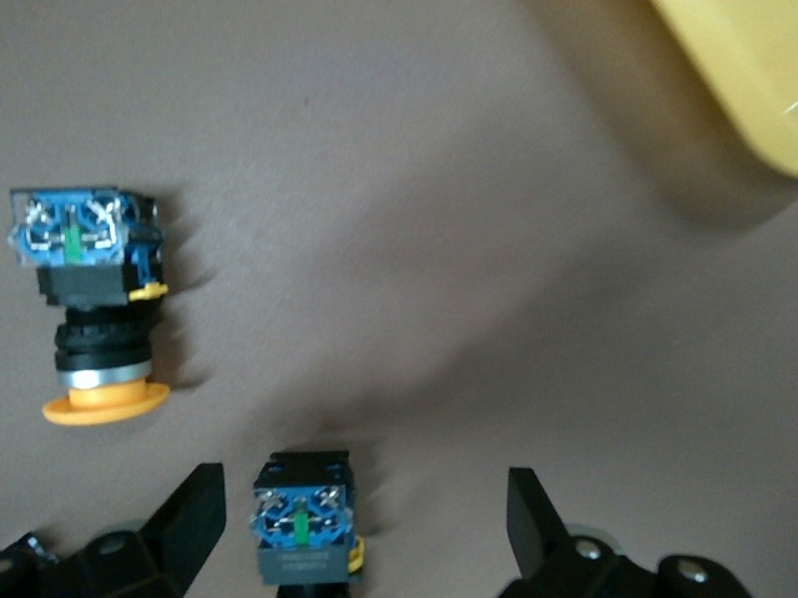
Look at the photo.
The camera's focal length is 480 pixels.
**Question:** Relative to the hand, does the yellow tray at (736,86) fall on the left or right?
**Answer:** Right, no doubt.

**Question:** Figure out the three-component gripper-frame offset to the yellow-capped button at (302,517). Roughly is fine.
**Answer:** It's 1 inch to the left, 1 inch down and 0 inches forward.

**Question:** Gripper-frame vertical error to the yellow tray at (736,86)? Roughly is fine.
**Answer:** The yellow tray at (736,86) is 5 inches up.

